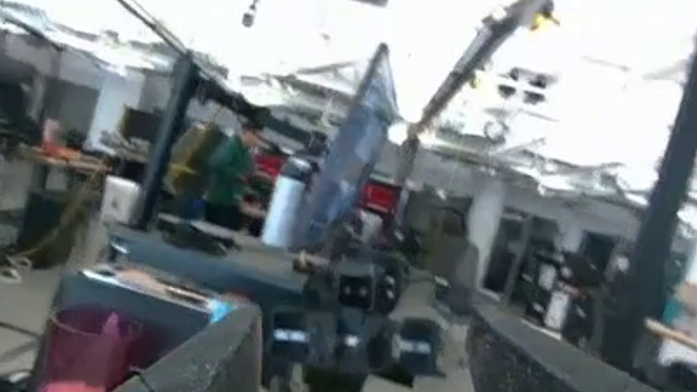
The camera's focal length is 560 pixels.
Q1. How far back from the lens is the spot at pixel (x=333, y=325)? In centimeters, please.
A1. 59.6 centimeters

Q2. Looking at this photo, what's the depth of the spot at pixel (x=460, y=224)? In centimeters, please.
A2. 492.2 centimeters

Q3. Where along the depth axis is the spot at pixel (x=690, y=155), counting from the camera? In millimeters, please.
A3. 751 millimeters

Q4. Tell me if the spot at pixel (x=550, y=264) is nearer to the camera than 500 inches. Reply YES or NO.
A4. YES

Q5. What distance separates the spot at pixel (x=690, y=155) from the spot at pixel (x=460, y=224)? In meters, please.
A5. 4.214 meters

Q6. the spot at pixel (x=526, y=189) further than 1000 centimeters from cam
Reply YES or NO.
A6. NO

